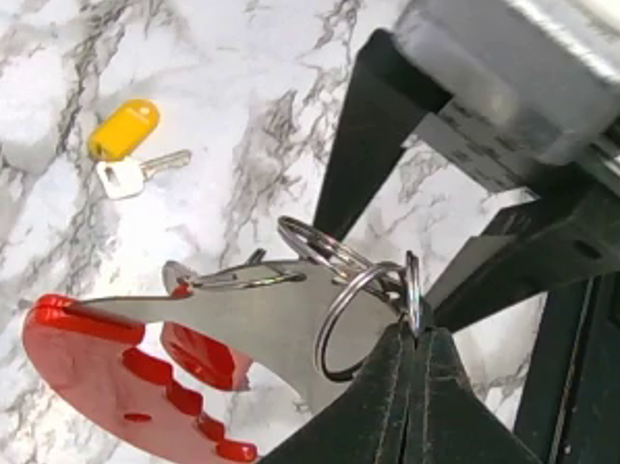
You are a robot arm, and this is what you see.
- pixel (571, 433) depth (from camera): 48.9 cm
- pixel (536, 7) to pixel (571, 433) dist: 41.7 cm
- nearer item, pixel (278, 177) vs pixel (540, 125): pixel (540, 125)
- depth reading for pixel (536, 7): 12.7 cm
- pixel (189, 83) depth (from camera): 51.5 cm
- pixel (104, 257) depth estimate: 45.6 cm
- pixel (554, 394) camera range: 49.8 cm
